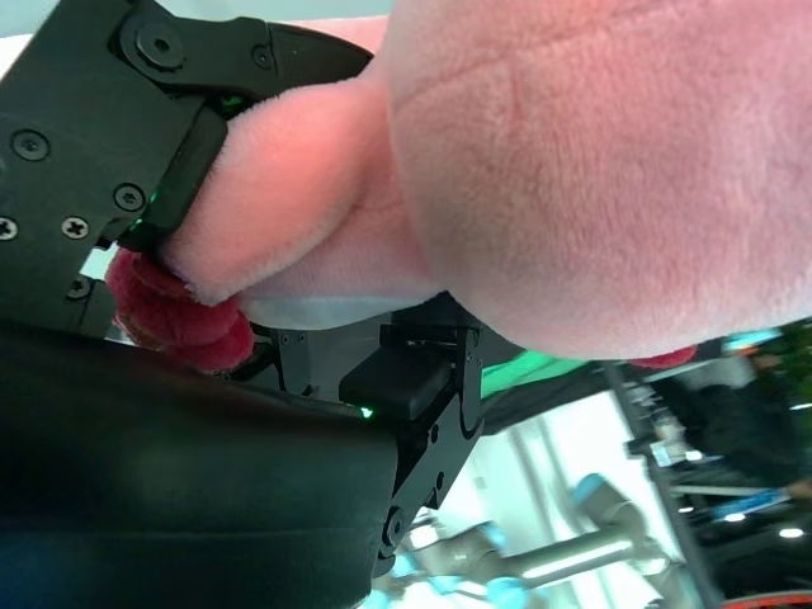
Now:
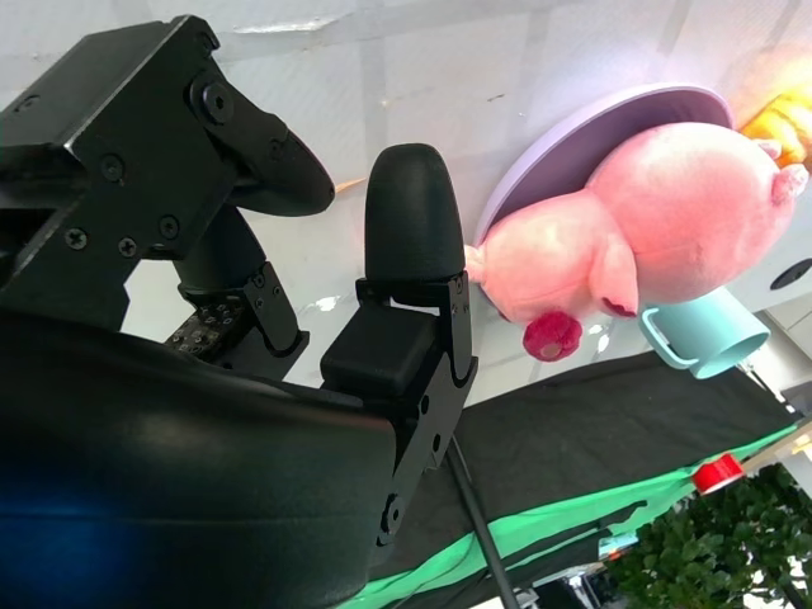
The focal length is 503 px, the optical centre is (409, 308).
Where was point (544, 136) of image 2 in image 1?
out of view
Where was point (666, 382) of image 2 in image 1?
out of view
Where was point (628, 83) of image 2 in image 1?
out of view
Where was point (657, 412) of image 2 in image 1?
out of view
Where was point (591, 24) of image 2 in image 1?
out of view
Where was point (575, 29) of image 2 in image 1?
out of view
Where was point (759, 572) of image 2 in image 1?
out of view
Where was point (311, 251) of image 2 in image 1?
out of view
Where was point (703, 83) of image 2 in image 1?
out of view
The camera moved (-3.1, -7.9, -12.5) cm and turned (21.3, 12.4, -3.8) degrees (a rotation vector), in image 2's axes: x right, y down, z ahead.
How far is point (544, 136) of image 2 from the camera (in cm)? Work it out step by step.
In image 1: out of view, so can't triangulate
Depth by eye ~ 29.1 cm
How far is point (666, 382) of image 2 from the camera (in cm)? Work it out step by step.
In image 1: out of view, so can't triangulate
Depth by eye ~ 109.0 cm
